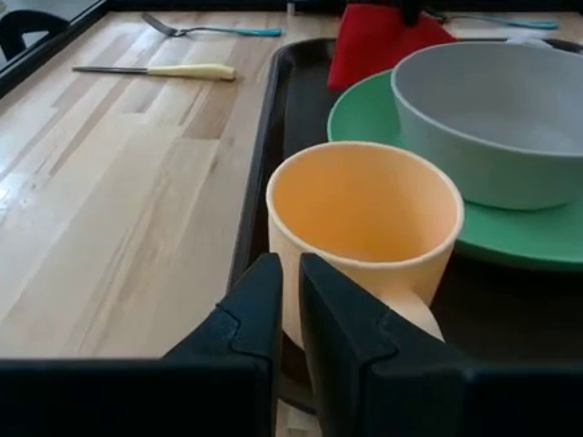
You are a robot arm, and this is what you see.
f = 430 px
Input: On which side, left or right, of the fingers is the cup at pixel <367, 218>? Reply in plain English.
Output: Measured against the claw, the cup at pixel <367, 218> lies right.
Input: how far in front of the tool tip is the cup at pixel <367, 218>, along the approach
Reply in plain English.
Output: Moving straight along its axis, the tool tip reaches the level of the cup at pixel <367, 218> after 12.6 cm.
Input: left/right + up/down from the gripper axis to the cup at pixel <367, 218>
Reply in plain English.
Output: Aligning the claw with the cup at pixel <367, 218> in the gripper's frame takes 5.2 cm right and 3.5 cm down.
